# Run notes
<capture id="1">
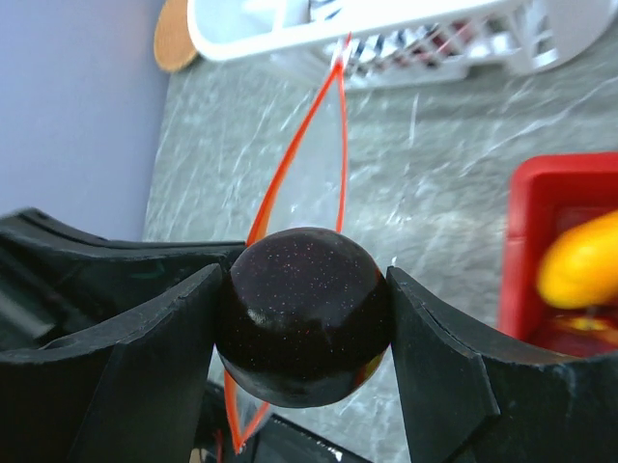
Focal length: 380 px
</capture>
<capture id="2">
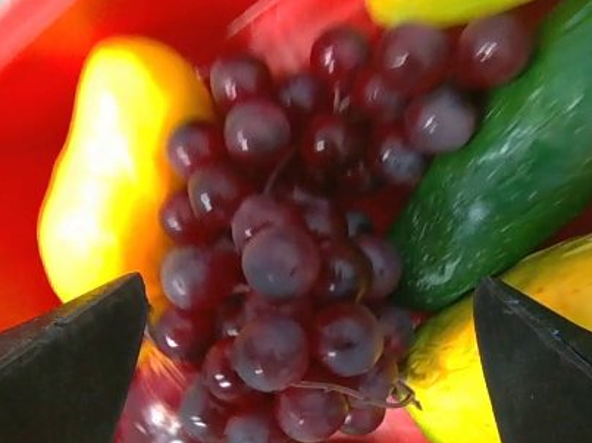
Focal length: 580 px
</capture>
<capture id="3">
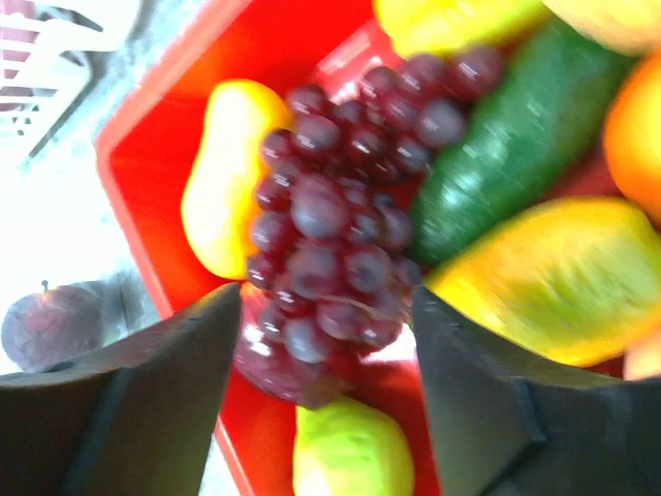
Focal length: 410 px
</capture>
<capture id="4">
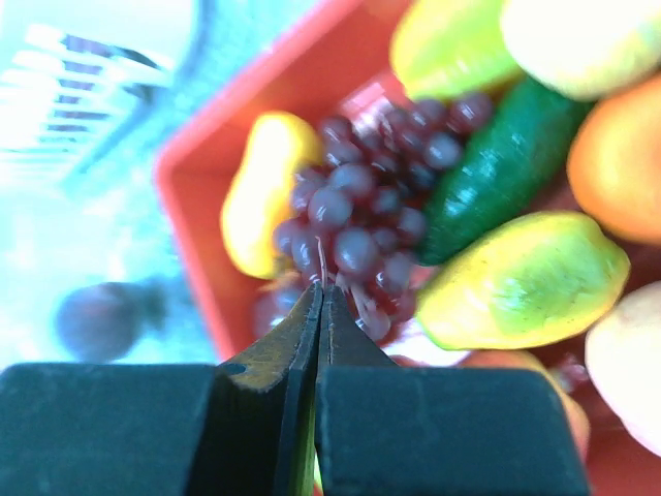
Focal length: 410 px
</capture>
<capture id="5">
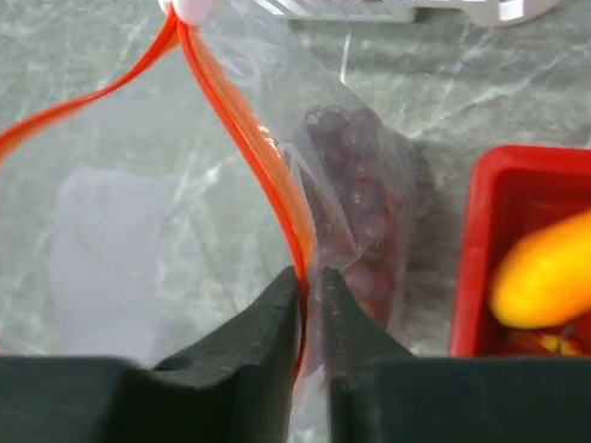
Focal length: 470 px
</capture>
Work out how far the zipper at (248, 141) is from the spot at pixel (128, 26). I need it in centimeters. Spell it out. Forty-one centimetres
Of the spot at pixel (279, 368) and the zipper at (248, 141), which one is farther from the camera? The zipper at (248, 141)
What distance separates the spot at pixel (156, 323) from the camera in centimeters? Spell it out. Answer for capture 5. Forty-five centimetres
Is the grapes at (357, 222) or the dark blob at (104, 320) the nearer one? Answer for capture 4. The grapes
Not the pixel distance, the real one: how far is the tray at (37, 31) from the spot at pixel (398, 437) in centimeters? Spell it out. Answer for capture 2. Twenty-one centimetres
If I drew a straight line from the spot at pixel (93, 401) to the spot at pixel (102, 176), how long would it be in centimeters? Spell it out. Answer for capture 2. Ten centimetres
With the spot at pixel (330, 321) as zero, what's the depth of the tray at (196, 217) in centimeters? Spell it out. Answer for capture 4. Eighteen centimetres
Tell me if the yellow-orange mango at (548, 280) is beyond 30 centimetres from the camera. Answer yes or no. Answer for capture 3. No
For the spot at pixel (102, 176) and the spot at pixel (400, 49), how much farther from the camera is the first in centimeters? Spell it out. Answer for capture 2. Four centimetres
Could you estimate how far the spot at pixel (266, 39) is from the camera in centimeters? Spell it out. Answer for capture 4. Thirty-two centimetres
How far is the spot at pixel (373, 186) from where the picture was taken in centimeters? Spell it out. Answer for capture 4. Twenty-one centimetres
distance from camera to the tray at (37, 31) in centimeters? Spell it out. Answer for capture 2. Eighteen centimetres
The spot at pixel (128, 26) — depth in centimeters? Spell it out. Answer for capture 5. Forty-eight centimetres
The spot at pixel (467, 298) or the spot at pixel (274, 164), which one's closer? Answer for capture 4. The spot at pixel (467, 298)
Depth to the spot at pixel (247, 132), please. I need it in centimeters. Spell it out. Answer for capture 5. Fourteen centimetres
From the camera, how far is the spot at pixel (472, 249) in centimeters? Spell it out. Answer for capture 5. Twenty-six centimetres
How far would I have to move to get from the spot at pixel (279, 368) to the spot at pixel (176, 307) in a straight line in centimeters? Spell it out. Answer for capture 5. Thirty-seven centimetres
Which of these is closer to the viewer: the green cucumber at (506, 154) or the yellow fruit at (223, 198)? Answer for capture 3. The green cucumber
